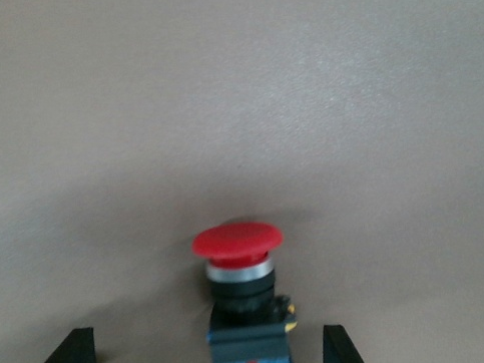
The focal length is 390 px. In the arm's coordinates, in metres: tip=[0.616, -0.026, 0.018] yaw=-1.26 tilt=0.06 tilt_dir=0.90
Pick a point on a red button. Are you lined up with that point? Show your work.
Red button: at (249, 336)
Going straight down, the gripper lands at: (210, 329)
Offset right in the image ≈ 0.016 m
Offset up in the image ≈ -0.003 m
Image right, in the arm's axes = (cos(yaw), sin(yaw)) = (cos(-1.26), sin(-1.26)) = (0.306, -0.952)
Image up, in the arm's axes = (-sin(yaw), cos(yaw)) = (0.952, 0.306)
Move = offset right × image right + offset up × image up = 0.016 × (0.306, -0.952) + (-0.003) × (0.952, 0.306) = (0.002, -0.016) m
Goal = tip + move = (0.616, -0.026) + (0.002, -0.016) = (0.618, -0.042) m
Distance to move = √(0.002² + (-0.016)²) = 0.016 m
Lined up (within 0.02 m)? 0.016 < 0.02, so yes
